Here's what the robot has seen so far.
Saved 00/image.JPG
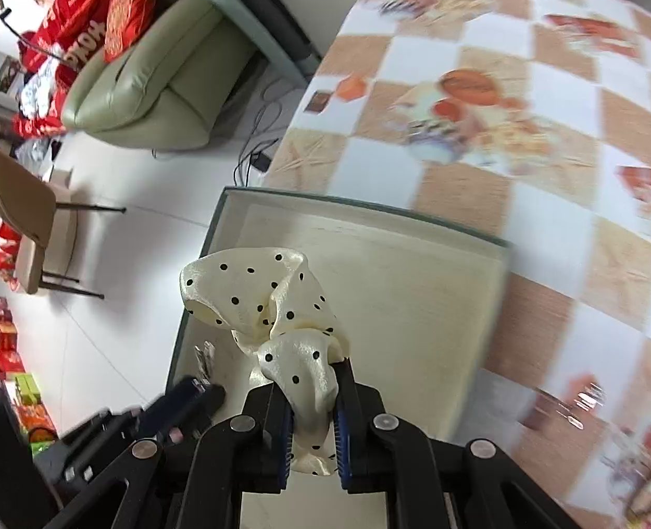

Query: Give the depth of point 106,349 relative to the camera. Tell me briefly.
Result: Somewhere near 123.6 cm.
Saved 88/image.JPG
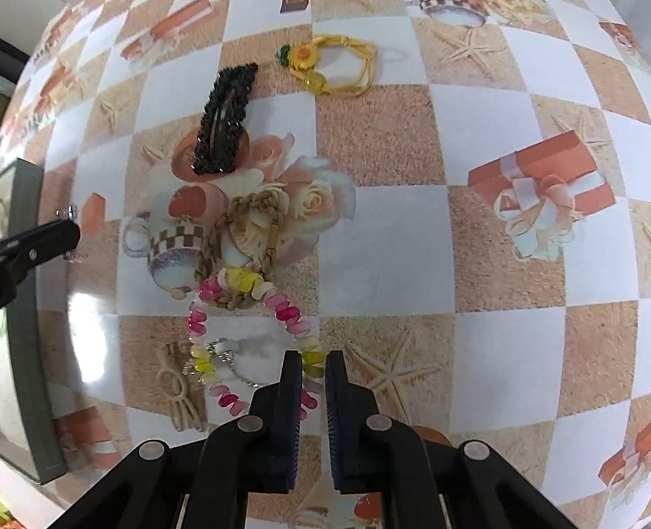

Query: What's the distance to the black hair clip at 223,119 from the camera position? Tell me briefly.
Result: It's roughly 16.6 cm from the lens.
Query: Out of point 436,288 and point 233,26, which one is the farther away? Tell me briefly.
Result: I think point 233,26.
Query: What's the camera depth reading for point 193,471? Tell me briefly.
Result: 5.7 cm from the camera.
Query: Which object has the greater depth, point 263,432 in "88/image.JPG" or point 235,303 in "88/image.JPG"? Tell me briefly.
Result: The farther one is point 235,303 in "88/image.JPG".
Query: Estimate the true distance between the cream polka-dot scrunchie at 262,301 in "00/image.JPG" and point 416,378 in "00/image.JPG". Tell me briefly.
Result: Best guess: 13.2 cm.
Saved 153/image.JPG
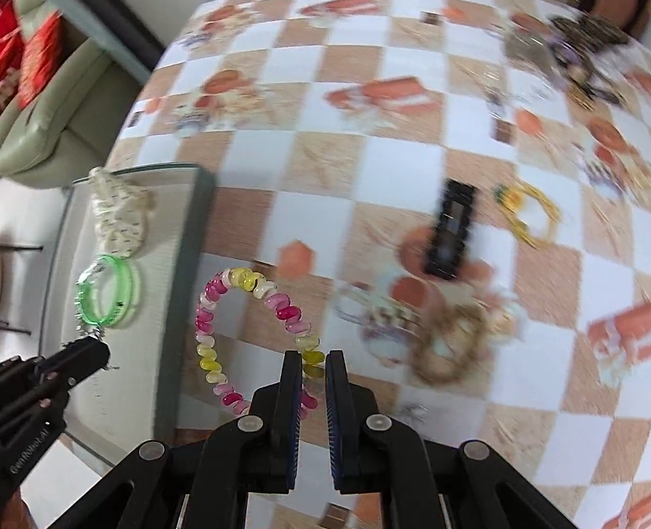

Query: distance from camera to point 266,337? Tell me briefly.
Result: Its depth is about 24.1 cm.
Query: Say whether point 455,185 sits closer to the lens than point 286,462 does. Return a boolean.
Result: false
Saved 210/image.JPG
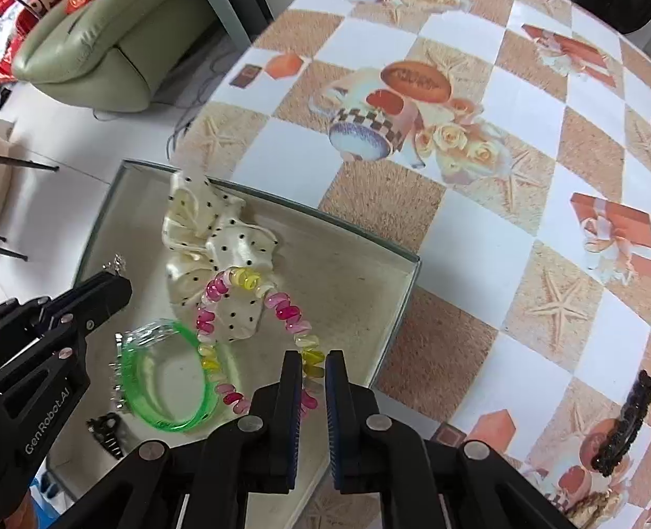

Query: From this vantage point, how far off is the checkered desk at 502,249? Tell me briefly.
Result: 17.5 cm, roughly.
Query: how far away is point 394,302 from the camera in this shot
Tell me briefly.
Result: Estimated at 18.0 cm.
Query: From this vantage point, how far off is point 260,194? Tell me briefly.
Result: 16.7 cm or so.
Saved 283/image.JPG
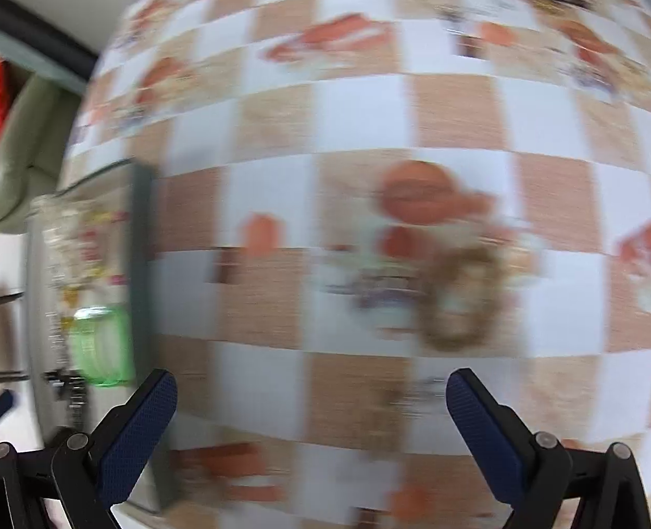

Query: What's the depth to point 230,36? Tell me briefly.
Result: I'd say 24.6 cm.
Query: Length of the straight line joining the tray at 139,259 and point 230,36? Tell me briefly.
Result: Approximately 22.7 cm.
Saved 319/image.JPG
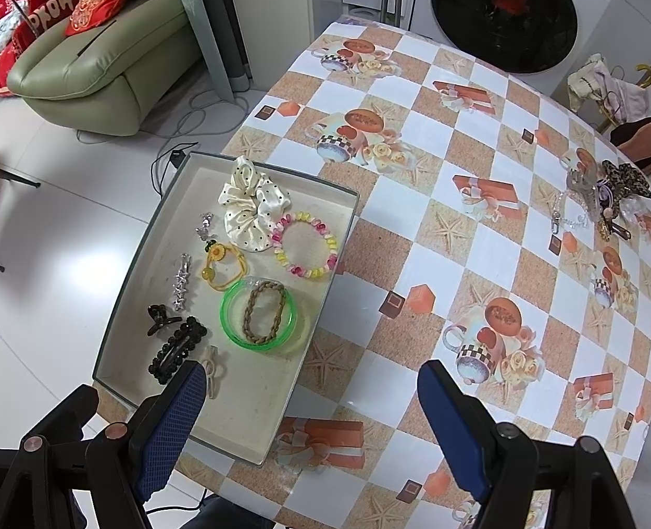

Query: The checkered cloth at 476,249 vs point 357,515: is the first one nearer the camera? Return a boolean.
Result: false
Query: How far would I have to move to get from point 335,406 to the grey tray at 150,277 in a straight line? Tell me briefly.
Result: Roughly 25.1 cm in a straight line.
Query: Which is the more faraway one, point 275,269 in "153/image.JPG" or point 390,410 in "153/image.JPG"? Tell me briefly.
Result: Point 275,269 in "153/image.JPG" is further away.
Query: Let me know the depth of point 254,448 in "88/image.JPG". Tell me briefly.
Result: I'd estimate 6.6 cm.
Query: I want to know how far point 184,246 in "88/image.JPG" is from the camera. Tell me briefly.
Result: About 17.1 cm from the camera.
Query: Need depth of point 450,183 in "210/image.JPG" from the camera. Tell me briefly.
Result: 18.7 cm from the camera.
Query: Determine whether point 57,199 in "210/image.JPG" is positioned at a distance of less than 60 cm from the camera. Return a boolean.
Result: false
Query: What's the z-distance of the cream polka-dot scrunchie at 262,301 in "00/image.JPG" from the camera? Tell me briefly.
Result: Estimated at 10.8 cm.
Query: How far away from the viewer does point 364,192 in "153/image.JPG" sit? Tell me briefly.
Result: Roughly 25.1 cm from the viewpoint.
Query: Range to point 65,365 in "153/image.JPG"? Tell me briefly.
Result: 14.2 cm, roughly.
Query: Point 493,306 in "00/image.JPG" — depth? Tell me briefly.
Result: That's 17.6 cm.
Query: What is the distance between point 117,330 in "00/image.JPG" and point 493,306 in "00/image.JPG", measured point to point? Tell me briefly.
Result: 149.8 cm or so.
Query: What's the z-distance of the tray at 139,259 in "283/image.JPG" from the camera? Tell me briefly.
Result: Around 21.3 cm.
